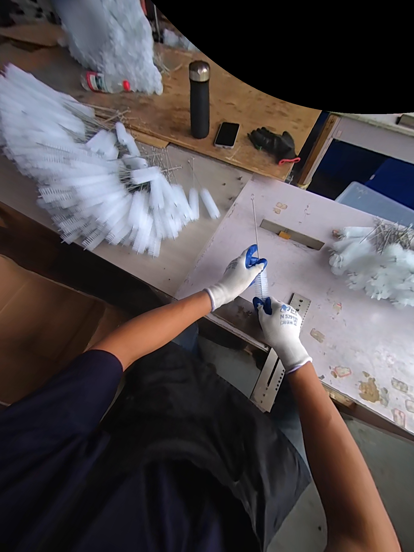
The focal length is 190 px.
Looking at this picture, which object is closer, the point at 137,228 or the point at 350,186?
the point at 137,228

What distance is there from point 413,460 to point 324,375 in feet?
3.43

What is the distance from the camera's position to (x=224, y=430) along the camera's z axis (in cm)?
50.0

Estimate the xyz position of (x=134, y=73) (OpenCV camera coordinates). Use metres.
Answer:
(-0.345, -0.958, 0.886)

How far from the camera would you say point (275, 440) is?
0.46 metres

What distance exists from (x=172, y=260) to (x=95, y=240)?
23.5cm

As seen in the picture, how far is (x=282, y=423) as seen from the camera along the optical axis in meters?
0.49

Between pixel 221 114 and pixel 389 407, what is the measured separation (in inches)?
46.69

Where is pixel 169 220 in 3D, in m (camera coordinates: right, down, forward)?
(-0.111, -0.167, 0.557)

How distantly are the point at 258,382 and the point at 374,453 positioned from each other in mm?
1070

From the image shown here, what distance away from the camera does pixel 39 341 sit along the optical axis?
1.10m

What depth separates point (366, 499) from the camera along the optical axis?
0.24 metres

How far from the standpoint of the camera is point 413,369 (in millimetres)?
461

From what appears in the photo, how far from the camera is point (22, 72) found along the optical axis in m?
0.61

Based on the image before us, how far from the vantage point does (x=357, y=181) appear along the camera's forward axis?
1415 millimetres

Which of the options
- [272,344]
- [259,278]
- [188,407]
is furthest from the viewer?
[188,407]

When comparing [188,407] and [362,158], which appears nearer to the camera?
[188,407]

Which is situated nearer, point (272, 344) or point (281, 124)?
point (272, 344)

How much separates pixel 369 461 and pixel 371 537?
3.671 feet

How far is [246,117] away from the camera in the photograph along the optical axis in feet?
2.77

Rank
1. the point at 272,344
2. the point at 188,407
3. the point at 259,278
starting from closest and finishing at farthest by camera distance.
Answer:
1. the point at 272,344
2. the point at 259,278
3. the point at 188,407

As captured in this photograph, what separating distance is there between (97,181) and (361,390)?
85.2 centimetres

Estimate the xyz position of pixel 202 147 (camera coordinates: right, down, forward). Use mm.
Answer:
(-18, -510, 739)
